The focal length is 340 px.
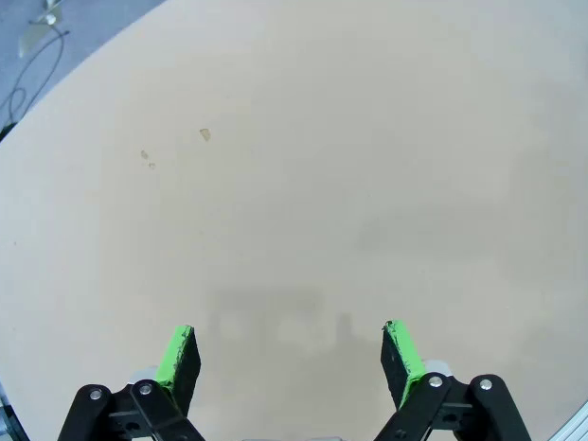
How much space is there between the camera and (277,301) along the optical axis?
0.837 ft

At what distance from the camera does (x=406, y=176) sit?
0.26m

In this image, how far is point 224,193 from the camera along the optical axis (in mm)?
274

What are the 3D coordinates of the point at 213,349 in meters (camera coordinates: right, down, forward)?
(-0.064, 0.102, 0.253)

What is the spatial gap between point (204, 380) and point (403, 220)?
0.668 feet

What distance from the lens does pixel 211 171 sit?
278mm

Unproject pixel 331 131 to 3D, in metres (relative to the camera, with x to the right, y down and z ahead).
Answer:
(0.031, -0.074, 0.273)

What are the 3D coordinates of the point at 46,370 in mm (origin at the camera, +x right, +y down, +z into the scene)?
(-256, 150, 262)

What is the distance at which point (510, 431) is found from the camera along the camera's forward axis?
6.3cm

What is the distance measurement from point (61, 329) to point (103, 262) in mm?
88

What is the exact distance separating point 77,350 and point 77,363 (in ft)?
0.04

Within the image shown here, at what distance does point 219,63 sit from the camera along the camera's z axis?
11.65 inches

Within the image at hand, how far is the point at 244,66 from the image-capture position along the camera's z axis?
0.960 feet

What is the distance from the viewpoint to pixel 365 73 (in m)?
0.28

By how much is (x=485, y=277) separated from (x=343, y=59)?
8.81 inches

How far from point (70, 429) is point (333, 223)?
0.727 ft

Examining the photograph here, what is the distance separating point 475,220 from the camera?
249 mm

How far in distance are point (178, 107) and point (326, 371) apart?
26.1 centimetres
